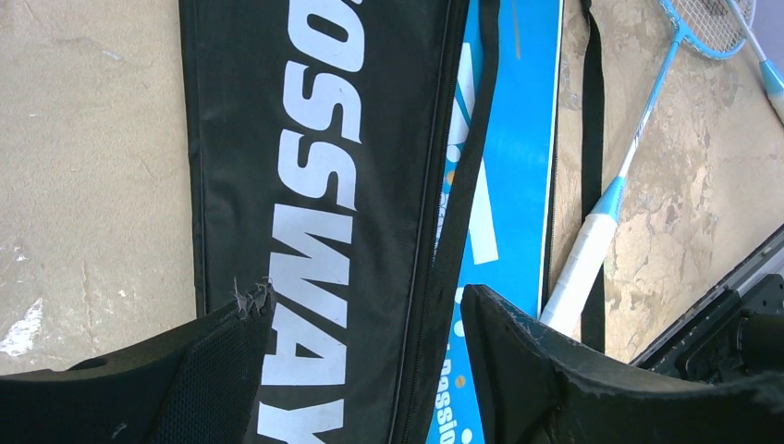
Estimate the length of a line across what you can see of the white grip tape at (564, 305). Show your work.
Real size ~ 2.4 cm
Opposite edges: (565, 265), (593, 278)
Apparent size = sqrt((593 - 565)**2 + (278 - 265)**2) = 31 px
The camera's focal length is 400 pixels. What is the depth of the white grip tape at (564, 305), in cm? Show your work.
Distance = focal length * real size / apparent size = 400 * 2.4 / 31 = 31.0 cm
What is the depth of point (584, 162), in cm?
36.5
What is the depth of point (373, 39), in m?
0.264
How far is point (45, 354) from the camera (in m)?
0.206
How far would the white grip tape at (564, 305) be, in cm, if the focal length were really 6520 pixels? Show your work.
Distance = focal length * real size / apparent size = 6520 * 2.4 / 31 = 504.8 cm
